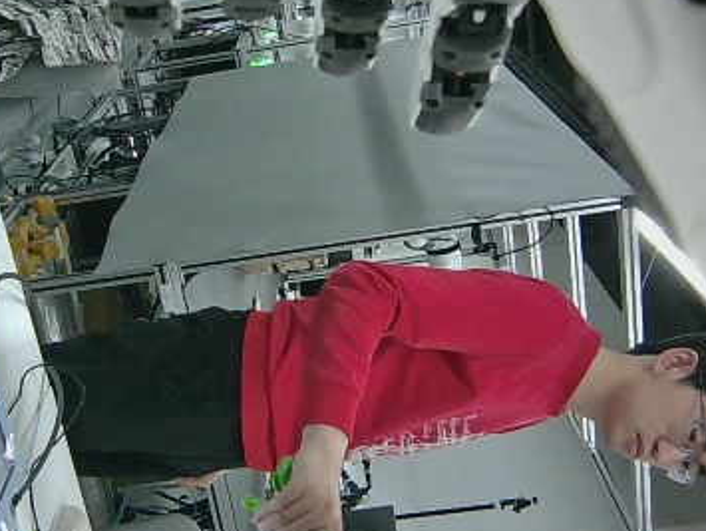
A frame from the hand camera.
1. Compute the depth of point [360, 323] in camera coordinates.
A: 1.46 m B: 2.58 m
A
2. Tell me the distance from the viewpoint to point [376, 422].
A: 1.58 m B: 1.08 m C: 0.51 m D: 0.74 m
A
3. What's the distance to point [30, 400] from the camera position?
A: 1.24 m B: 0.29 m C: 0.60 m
A
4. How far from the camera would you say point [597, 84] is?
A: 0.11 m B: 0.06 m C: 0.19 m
A
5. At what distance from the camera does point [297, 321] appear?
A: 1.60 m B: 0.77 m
A
